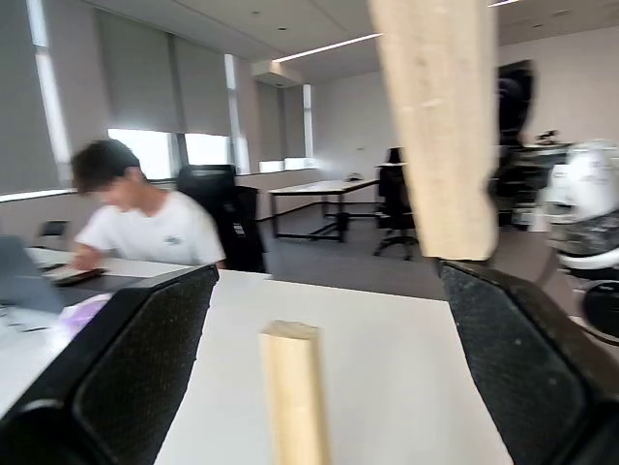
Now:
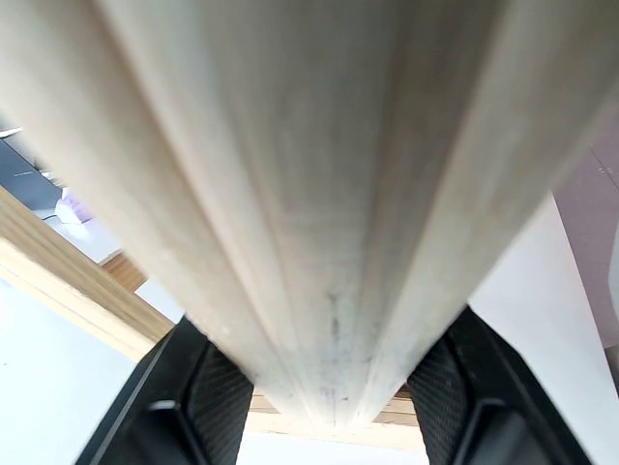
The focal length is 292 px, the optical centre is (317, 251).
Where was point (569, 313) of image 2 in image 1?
out of view
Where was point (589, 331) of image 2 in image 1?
out of view
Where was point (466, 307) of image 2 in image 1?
on the gripper
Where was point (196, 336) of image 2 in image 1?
on the gripper
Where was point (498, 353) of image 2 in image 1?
on the gripper
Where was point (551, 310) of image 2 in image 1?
out of view
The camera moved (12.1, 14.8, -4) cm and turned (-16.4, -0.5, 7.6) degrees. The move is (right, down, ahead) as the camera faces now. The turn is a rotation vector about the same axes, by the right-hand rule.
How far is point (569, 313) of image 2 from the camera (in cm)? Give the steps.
Same point in image 1: out of view, so can't triangulate
Depth by eye ≈ 24.7 cm
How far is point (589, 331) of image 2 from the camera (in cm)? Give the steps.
Same point in image 1: out of view, so can't triangulate
Depth by eye ≈ 23.0 cm
